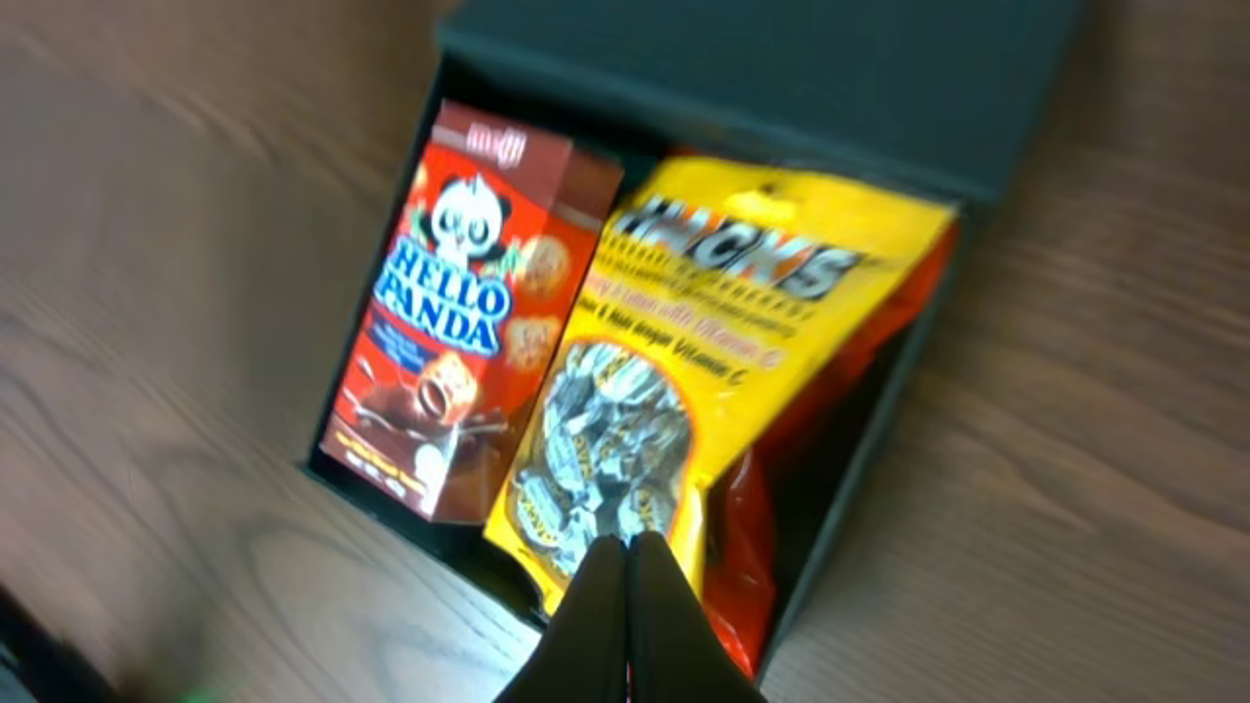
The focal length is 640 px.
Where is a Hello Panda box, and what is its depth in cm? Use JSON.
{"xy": [510, 194], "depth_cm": 21.8}
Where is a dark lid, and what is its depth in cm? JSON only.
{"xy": [883, 86], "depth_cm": 18.7}
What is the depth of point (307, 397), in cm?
36.4
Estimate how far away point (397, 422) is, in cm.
23.2
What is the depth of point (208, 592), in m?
0.393
